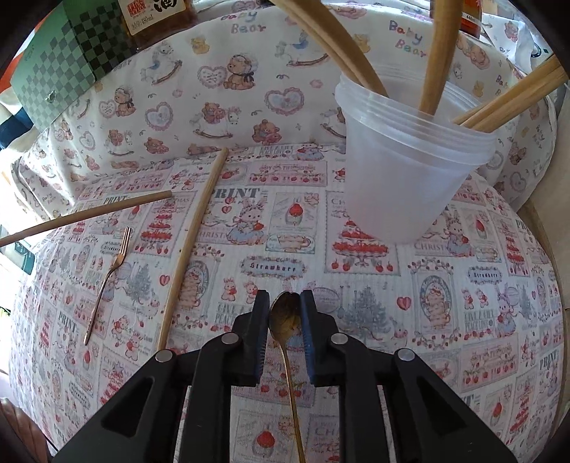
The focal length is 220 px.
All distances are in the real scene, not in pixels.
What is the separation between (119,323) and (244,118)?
222 mm

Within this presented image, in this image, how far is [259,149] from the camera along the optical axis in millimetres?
218

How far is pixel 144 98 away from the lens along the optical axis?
153mm

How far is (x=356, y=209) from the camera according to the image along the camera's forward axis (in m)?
0.148

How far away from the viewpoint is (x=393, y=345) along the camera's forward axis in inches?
4.40

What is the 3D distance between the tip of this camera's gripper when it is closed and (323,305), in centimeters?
2.3

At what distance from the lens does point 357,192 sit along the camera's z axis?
0.444 ft

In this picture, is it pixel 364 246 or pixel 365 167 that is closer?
pixel 365 167

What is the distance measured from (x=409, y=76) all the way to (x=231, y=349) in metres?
0.192

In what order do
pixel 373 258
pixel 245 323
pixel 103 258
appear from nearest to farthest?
pixel 245 323, pixel 373 258, pixel 103 258

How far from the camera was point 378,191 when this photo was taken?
0.374 feet

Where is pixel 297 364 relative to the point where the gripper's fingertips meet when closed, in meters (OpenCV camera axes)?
(0.006, 0.037, -0.015)

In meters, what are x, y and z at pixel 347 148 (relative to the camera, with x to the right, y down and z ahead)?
(0.039, -0.057, 0.123)

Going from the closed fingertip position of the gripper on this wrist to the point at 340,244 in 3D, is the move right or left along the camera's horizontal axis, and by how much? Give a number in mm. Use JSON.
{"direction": "right", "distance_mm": 38}

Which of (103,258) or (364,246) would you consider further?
(103,258)

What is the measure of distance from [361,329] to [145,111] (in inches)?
10.89

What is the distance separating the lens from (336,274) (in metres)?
0.141

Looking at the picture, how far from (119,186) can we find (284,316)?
279 mm

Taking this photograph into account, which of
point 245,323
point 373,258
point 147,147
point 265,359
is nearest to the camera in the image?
point 245,323

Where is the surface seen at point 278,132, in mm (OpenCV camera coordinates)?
(-7, -110, 205)

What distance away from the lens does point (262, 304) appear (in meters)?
0.105

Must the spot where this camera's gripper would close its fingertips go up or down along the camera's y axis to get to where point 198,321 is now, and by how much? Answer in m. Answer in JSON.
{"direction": "down", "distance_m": 0.019}

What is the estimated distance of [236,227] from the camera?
0.557 ft

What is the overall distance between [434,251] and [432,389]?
12.0 centimetres

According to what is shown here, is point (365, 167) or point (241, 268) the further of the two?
point (241, 268)

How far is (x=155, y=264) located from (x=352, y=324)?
0.159 metres

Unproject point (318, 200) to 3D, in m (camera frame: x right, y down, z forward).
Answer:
(0.027, -0.032, 0.175)
